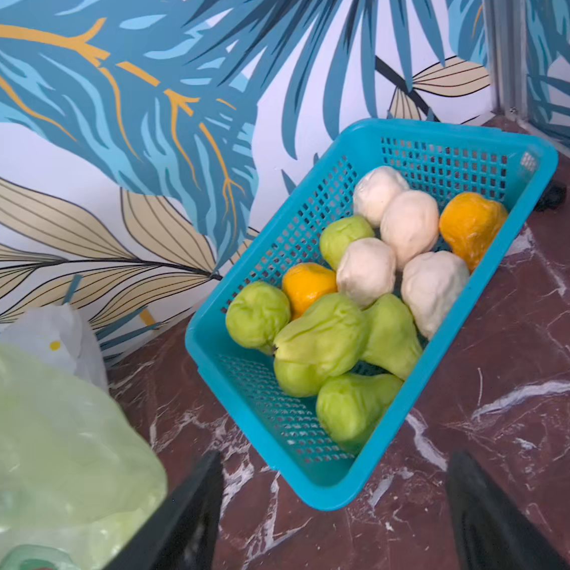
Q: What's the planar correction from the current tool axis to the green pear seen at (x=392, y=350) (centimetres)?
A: 5.7cm to the right; 12.5cm down.
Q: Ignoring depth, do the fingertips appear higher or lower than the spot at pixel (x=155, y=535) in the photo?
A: Higher.
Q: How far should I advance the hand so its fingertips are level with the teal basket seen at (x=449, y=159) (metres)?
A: About 0.344m.
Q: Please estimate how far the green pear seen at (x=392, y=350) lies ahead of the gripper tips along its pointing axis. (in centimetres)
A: About 20.7cm.
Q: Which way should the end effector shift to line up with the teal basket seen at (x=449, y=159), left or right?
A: Right.
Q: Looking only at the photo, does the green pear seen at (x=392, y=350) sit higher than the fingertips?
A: Yes.
